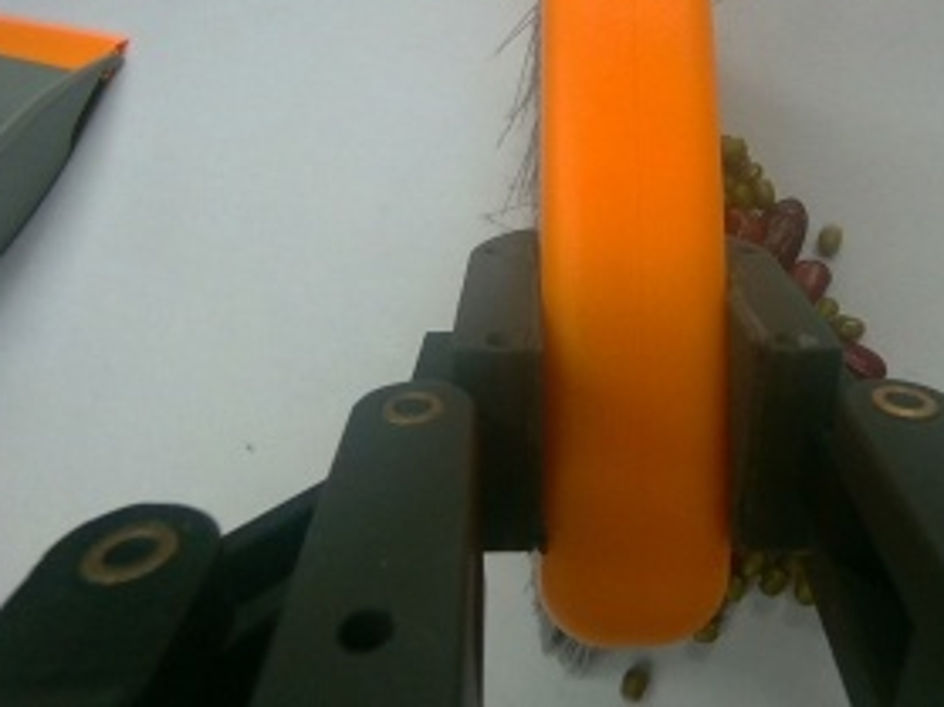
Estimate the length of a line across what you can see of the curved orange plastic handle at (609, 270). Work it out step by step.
Actual span ≈ 2.2 cm
Edge pixels: (543, 270), (722, 270)
Span in pixels = 722 − 543 = 179 px
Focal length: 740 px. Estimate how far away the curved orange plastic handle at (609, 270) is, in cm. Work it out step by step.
Distance from the camera = focal length × actual span ÷ span in pixels = 740 × 2.2 ÷ 179 = 9.1 cm
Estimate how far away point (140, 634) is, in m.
0.051
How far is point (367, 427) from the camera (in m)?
0.071
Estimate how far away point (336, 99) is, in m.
0.194
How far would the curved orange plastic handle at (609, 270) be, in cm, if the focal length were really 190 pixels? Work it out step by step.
Distance from the camera = focal length × actual span ÷ span in pixels = 190 × 2.2 ÷ 179 = 2.3 cm
